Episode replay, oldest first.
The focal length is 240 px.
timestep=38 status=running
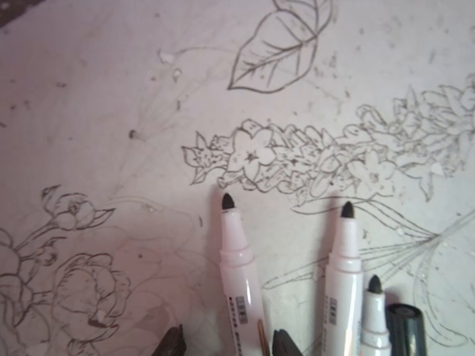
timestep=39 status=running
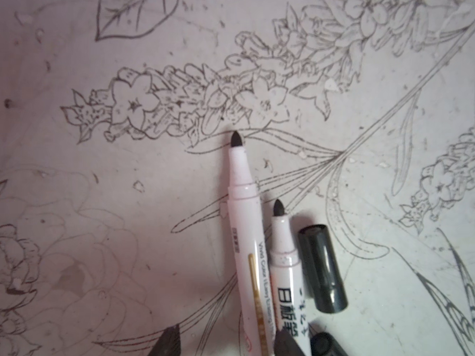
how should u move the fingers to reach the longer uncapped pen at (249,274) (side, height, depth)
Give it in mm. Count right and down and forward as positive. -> (+10, -20, +14)
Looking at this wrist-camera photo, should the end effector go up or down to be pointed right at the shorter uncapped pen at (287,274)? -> up
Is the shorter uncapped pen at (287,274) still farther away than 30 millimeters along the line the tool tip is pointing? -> No
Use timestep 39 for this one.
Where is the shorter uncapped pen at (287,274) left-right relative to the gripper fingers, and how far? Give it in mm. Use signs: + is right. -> +26
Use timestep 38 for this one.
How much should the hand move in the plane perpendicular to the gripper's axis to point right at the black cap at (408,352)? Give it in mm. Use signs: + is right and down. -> (+76, +8)
